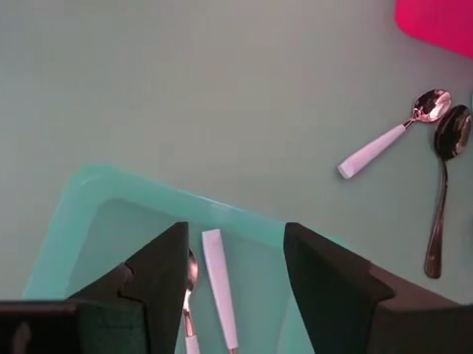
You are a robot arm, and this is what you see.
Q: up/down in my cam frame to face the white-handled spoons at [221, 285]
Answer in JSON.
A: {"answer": "down"}
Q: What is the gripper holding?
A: Nothing, it's open.
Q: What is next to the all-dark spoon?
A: A spoon with a pale pink handle is next to it.
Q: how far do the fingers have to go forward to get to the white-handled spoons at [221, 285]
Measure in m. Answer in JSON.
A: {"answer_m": 0.106}
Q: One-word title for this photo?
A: Cutlery
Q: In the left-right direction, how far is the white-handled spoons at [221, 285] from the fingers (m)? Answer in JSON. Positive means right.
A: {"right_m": -0.001}
